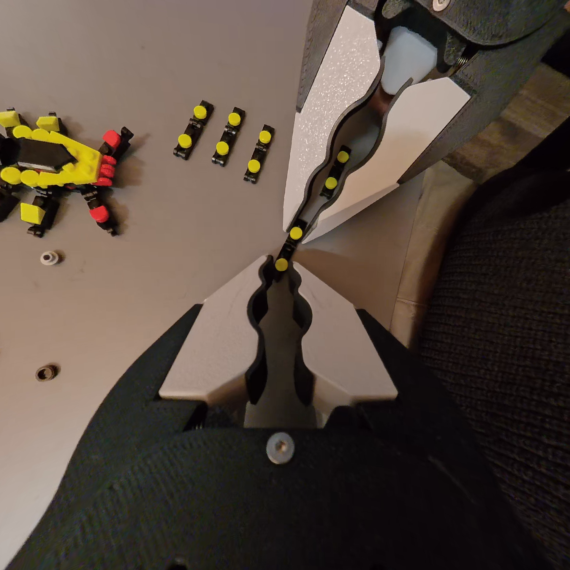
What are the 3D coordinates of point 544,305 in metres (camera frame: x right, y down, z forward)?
(0.138, 0.011, 0.127)

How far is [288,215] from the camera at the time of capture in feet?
0.49

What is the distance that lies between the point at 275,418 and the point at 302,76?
179 mm

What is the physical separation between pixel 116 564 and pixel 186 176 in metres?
0.17

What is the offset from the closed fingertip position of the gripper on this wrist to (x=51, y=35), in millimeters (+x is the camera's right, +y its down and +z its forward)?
(-150, -146, 1)

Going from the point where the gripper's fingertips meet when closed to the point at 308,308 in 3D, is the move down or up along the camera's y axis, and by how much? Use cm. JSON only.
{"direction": "down", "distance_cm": 2.4}

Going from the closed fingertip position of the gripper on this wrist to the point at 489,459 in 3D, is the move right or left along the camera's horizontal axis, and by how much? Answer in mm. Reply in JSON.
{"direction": "right", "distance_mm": 102}

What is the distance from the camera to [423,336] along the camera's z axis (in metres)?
0.17

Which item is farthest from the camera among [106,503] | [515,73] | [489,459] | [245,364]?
[489,459]

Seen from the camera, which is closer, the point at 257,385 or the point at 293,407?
the point at 257,385

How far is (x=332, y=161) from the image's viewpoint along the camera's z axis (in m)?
0.18

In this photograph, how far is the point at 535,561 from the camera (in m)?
0.04

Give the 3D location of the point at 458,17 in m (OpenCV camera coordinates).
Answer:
(0.065, -0.100, 0.090)

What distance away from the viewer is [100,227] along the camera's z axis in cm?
14.1

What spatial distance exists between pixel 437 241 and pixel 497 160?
1.42 metres

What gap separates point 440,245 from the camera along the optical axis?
0.22 m

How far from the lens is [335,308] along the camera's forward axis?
9.5 cm

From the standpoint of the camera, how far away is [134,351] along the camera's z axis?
0.13 meters

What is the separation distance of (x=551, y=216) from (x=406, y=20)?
129 millimetres

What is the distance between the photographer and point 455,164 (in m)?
1.10

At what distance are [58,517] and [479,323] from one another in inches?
7.42

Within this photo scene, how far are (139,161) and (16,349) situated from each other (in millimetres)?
124

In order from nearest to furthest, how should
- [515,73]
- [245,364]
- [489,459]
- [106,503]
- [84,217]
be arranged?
[106,503] < [245,364] < [515,73] < [489,459] < [84,217]

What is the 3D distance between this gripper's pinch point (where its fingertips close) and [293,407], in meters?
0.09

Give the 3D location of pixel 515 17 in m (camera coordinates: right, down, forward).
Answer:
(0.083, -0.096, 0.086)

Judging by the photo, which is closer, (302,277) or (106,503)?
(106,503)

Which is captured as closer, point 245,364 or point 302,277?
point 245,364
